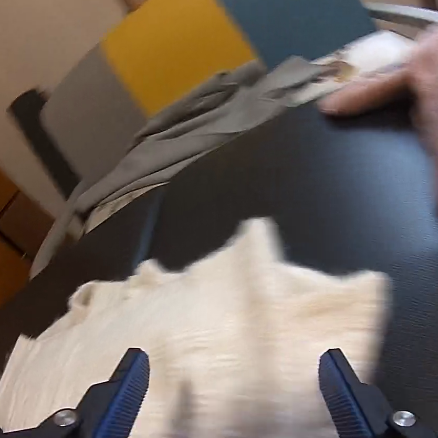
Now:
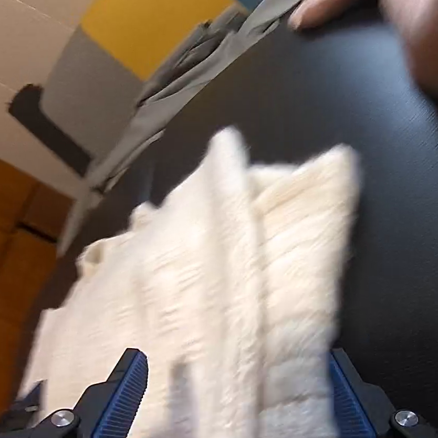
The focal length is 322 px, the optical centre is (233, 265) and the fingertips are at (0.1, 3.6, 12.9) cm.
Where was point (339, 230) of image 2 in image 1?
[373, 352]
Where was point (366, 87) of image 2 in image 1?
[389, 194]
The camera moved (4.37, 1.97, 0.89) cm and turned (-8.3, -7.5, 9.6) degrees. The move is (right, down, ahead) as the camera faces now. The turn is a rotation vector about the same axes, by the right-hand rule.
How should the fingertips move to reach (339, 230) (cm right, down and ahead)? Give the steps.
Match in image 1: (373, 352)
Lens distortion: too large to triangulate
Depth by eye ≈ 14.6 cm
Right of the camera ≈ 5.0 cm
Down from the camera ≈ -1.6 cm
Offset = (right, down, depth) - fingertips = (5.0, -1.6, 14.6) - (0.1, 3.6, 12.9) = (4.9, -5.2, 1.7) cm
If I closed now, would that point be between the fingertips? no
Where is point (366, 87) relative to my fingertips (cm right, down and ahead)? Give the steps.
Match in image 1: (389, 194)
Lens distortion: large, but it mostly cancels out here
With the camera's turn undone = (389, 194) rotated by (8.3, 7.5, -9.6) degrees = (434, 103)
Shift in x = 434 - 366 = 68 px
Pixels from centre = 434 - 233 = 201 px
Depth = (focal length × move right - pixels from centre × move ahead) / shift = (322 × 4.37 - 201 × 0.89) / 68 = (1407.14 - 178.89) / 68 = 1228.25 / 68 = 18.1 cm
Right of the camera ≈ 9.1 cm
Down from the camera ≈ -12.1 cm
Offset = (right, down, depth) - fingertips = (9.1, -12.1, 18.1) - (0.1, 3.6, 12.9) = (9.0, -15.7, 5.2) cm
If I closed now, would that point be between the fingertips? no
